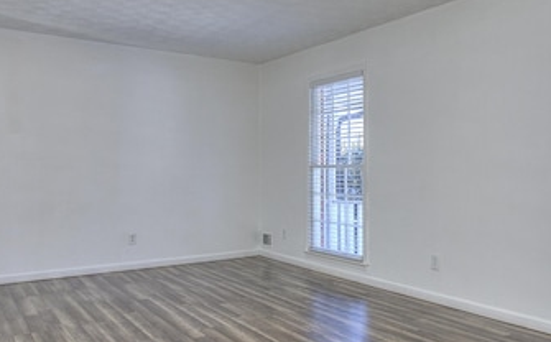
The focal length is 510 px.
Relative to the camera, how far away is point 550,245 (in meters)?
3.51

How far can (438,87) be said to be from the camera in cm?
445

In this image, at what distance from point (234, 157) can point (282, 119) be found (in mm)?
849

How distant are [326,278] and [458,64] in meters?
2.67

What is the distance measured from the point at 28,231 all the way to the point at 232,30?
3.03 m

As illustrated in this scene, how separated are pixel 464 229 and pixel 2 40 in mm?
4960

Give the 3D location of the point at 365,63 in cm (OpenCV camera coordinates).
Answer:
(96, -112, 531)

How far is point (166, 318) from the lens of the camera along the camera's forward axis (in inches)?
167

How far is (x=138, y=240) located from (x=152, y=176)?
79 cm

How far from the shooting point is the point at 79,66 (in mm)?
6025

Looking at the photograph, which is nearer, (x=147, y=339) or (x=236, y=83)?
(x=147, y=339)

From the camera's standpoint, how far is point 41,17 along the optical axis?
16.9 feet

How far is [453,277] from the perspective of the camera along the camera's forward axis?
4.28m

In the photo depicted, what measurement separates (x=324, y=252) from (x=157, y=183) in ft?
7.31

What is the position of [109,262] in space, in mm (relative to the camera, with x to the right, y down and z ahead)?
(-1894, 1067, 6162)

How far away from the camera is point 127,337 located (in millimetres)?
3761

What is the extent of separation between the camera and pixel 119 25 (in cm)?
538

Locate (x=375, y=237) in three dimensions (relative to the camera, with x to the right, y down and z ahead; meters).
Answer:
(1.04, 0.69, 5.16)

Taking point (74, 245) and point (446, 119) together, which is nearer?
point (446, 119)

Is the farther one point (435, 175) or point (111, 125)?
point (111, 125)

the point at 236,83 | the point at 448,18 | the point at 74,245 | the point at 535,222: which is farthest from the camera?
the point at 236,83

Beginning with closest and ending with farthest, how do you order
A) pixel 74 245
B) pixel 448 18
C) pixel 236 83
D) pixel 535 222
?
pixel 535 222 < pixel 448 18 < pixel 74 245 < pixel 236 83

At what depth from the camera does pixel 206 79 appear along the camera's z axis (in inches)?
268
